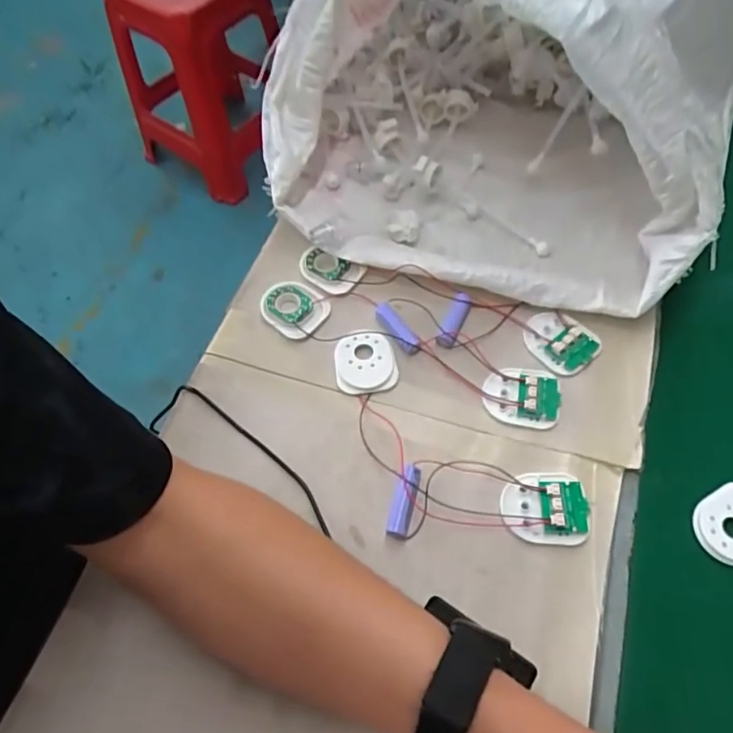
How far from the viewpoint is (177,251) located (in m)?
1.688

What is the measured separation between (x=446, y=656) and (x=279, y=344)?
280 millimetres

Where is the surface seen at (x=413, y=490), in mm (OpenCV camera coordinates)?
(32, 86, 384)

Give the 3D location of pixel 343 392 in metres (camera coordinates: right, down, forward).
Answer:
(-0.018, 0.021, 0.439)

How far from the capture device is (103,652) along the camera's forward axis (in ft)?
1.143

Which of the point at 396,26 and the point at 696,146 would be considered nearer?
the point at 696,146

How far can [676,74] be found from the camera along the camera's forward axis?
38.1cm

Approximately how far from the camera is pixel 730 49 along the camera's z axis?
451mm

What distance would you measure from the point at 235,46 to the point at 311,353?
1.865 meters

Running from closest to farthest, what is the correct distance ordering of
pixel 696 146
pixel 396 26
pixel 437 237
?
pixel 696 146 → pixel 437 237 → pixel 396 26

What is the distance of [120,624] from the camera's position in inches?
14.02

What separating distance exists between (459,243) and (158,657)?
0.410 m

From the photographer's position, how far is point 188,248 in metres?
1.709

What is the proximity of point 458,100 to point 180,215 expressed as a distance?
142.9cm

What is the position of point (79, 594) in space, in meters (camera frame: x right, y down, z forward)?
(-0.189, 0.150, 0.365)

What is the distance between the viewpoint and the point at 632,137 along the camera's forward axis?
0.373 meters

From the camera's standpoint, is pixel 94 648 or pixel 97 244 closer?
pixel 94 648

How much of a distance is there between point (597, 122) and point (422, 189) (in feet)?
0.587

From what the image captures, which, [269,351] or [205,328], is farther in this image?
[205,328]

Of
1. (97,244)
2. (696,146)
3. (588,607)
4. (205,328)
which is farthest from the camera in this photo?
(97,244)

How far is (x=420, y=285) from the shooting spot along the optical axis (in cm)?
46.9

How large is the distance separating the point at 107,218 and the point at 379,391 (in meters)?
1.648

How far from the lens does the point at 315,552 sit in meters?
0.294
